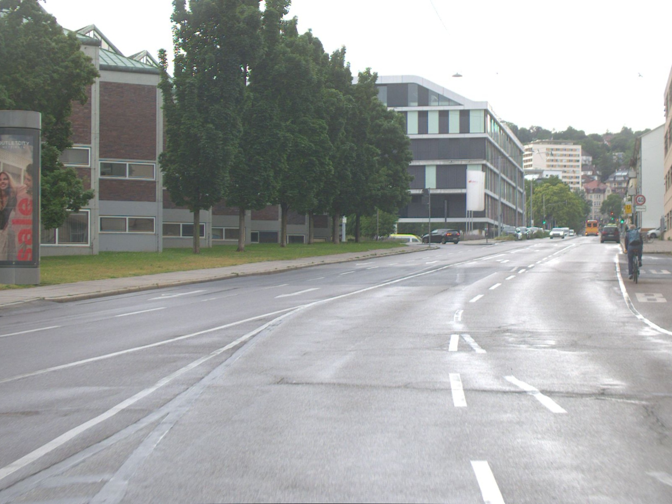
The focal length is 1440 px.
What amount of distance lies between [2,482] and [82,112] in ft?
172

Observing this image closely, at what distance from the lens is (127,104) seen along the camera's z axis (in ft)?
246

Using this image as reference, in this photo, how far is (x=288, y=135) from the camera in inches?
3125

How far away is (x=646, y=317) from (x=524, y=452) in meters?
15.1

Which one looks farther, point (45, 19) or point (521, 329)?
point (45, 19)

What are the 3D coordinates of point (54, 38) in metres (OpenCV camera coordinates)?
(-10.59, -7.99, 53.92)

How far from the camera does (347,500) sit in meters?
8.21

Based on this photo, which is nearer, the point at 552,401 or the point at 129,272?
the point at 552,401

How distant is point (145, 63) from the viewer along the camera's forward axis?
7556 cm

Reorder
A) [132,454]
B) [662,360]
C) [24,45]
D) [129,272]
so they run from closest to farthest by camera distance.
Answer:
[132,454] < [662,360] < [129,272] < [24,45]

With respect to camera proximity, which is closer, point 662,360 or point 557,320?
point 662,360

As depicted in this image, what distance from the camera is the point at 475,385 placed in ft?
46.6

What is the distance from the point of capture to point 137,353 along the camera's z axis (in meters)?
18.3

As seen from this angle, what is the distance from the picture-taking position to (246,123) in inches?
2774

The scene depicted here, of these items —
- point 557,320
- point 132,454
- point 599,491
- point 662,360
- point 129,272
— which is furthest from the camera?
point 129,272

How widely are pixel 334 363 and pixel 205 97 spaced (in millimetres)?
53601

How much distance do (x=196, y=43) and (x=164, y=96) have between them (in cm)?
564

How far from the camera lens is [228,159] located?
6933 centimetres

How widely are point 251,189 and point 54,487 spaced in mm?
70730

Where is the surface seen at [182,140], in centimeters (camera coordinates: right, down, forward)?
(-769, -554, 7222)

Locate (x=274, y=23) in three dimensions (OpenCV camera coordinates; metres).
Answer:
(-3.05, -11.17, 70.85)

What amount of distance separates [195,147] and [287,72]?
11.4 m

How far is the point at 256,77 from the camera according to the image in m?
70.8
